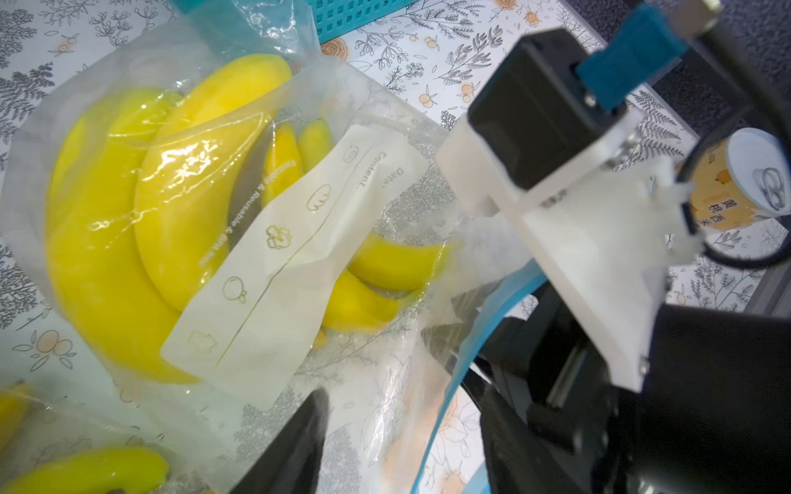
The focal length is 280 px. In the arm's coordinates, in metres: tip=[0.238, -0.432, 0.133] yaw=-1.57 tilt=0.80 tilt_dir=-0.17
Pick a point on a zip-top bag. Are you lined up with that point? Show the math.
Zip-top bag: pixel (187, 166)
Where the gripper would land if lowered vertically: (373, 369)
Gap right in the image ≈ -0.098 m
Gap up in the image ≈ 0.093 m
Image right, in the arm's axes = (cos(yaw), sin(yaw)) = (cos(-1.57), sin(-1.57)) = (0.001, -1.000)
Image up, in the arm's axes = (-sin(yaw), cos(yaw)) = (1.000, 0.001)
Move = gap right × image right + gap up × image up = -0.098 × (0.001, -1.000) + 0.093 × (1.000, 0.001) = (0.093, 0.098) m
Goal = tip + move = (0.238, -0.432) + (0.093, 0.098) = (0.331, -0.334) m
Length of the move = √(0.093² + 0.098²) = 0.135 m
Lined up (within 0.02 m)? 0.135 ≥ 0.02, so no
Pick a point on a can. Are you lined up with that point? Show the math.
Can: pixel (724, 192)
Where the gripper would land if lowered vertically: (373, 369)
Gap right in the image ≈ 0.287 m
Gap up in the image ≈ 0.129 m
Image right, in the arm's axes = (cos(yaw), sin(yaw)) = (cos(-1.57), sin(-1.57)) = (0.001, -1.000)
Image up, in the arm's axes = (-sin(yaw), cos(yaw)) = (1.000, 0.001)
Move = gap right × image right + gap up × image up = 0.287 × (0.001, -1.000) + 0.129 × (1.000, 0.001) = (0.129, -0.287) m
Goal = tip + move = (0.238, -0.432) + (0.129, -0.287) = (0.367, -0.719) m
Length of the move = √(0.129² + (-0.287)²) = 0.315 m
Lined up (within 0.02 m)? 0.315 ≥ 0.02, so no
